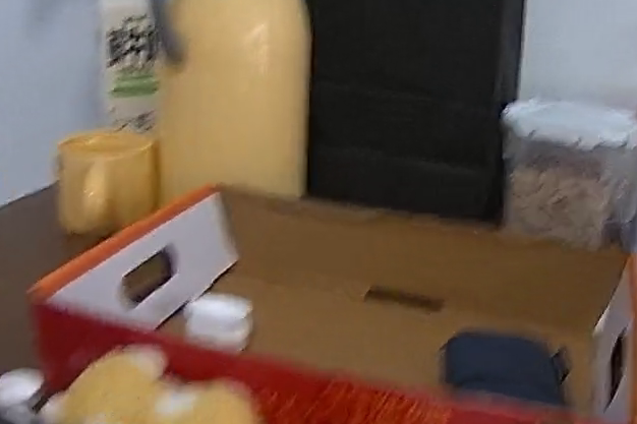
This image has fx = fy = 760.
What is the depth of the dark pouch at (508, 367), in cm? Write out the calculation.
Physical size ≈ 7.6 cm
Endpoints: (441, 359), (566, 374)
Size in the image = √((566 − 441)² + (374 − 359)²) = 126 px
Distance from the camera = focal length × physical size / size in the image = 760 × 7.6 / 126 = 45.8 cm
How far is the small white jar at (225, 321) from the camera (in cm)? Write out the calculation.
Physical size ≈ 4.6 cm
Endpoints: (182, 313), (252, 327)
Size in the image = √((252 − 182)² + (327 − 313)²) = 71 px
Distance from the camera = focal length × physical size / size in the image = 760 × 4.6 / 71 = 49.2 cm
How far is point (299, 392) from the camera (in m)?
0.355
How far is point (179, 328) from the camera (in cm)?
51.2
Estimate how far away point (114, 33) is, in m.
0.722
